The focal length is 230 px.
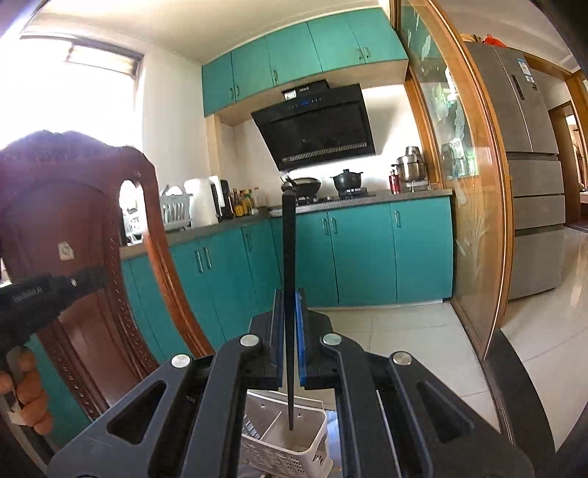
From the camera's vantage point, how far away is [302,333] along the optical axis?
8.7cm

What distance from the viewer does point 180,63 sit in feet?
4.574

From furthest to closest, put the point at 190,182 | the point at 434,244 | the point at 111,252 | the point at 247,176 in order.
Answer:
the point at 247,176
the point at 434,244
the point at 190,182
the point at 111,252

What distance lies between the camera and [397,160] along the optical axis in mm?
1571

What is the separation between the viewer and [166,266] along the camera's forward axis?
1.160ft

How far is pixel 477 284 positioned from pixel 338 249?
3.027ft

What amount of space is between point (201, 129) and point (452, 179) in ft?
6.464

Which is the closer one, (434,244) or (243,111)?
(434,244)

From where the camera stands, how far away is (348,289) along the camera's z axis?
4.982 feet

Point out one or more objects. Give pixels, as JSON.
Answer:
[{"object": "basket", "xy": [294, 441]}, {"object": "window", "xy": [99, 63]}]

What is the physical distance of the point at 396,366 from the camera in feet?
0.203

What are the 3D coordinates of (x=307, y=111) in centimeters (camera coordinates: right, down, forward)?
(13.0, -97.7, 154.9)

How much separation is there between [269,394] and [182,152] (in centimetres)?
171.4

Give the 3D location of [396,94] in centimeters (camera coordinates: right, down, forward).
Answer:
(93.8, -128.0, 155.1)

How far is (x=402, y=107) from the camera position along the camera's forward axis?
1.566 meters

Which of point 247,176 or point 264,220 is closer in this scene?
point 264,220

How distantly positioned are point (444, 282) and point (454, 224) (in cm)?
40.1

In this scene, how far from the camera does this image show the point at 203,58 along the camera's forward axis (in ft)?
5.091
